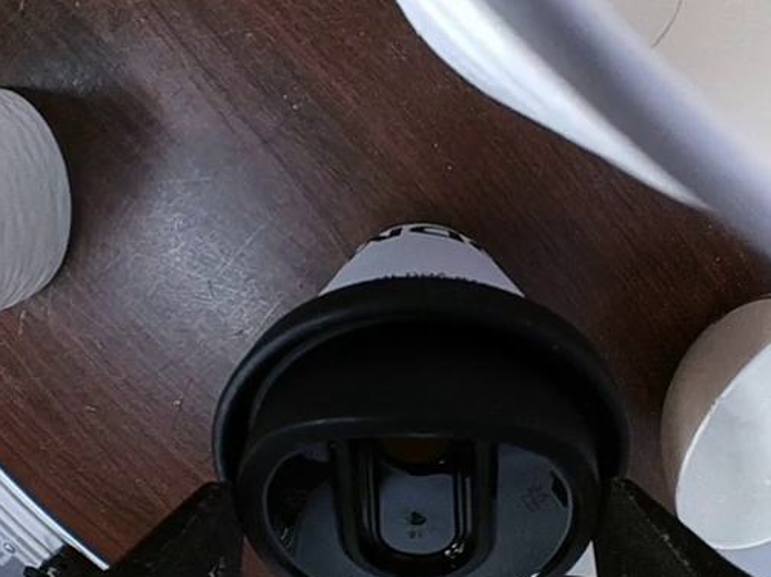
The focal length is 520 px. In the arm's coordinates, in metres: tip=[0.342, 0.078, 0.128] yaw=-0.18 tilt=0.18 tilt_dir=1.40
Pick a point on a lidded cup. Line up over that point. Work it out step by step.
Lidded cup: at (420, 381)
Where the gripper would land: (420, 517)
Error right in the image ~ 0.001 m
Error up in the image ~ 0.035 m
Image right, in the arm's axes = (cos(yaw), sin(yaw)) = (cos(-0.18), sin(-0.18)) = (0.984, -0.179)
Image up, in the arm's axes = (-sin(yaw), cos(yaw)) = (0.179, 0.984)
Move = error right * image right + error up * image up = 0.001 * (0.984, -0.179) + 0.035 * (0.179, 0.984) = (0.007, 0.034) m
New position = tip + move = (0.342, 0.078) + (0.007, 0.034) = (0.349, 0.112) m
Length of the move = sqrt(0.007**2 + 0.034**2) = 0.035 m
Already lined up (within 0.02 m)? 0.035 >= 0.02, so no
